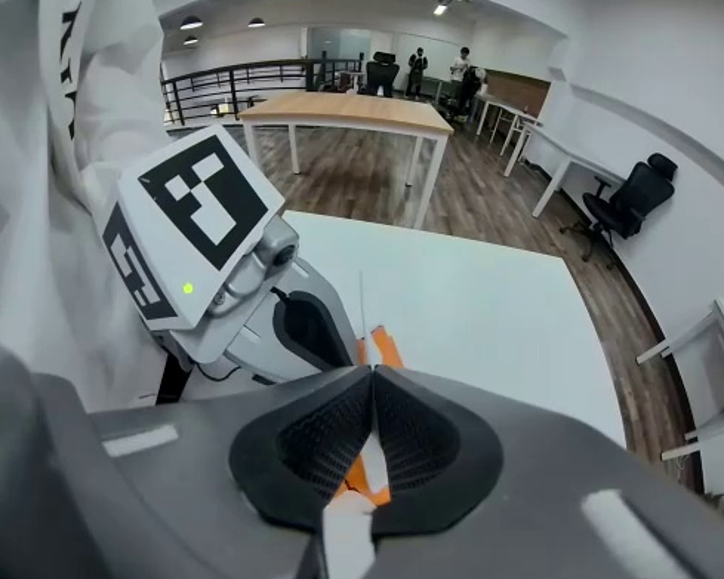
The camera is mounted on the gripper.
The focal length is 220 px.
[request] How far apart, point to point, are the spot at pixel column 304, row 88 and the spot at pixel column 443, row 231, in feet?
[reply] 10.9 feet
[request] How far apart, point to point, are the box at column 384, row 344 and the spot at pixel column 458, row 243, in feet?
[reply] 0.9 feet
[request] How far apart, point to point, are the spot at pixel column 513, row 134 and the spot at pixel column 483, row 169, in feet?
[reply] 5.7 feet
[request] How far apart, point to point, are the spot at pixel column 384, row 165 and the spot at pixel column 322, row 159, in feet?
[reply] 2.1 feet
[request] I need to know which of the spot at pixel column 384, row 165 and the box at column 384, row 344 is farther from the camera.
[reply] the spot at pixel column 384, row 165
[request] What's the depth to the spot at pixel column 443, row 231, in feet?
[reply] 4.9 feet
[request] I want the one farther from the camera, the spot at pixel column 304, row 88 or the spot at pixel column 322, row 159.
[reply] the spot at pixel column 304, row 88
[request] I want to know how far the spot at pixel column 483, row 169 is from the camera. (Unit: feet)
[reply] 7.2 feet
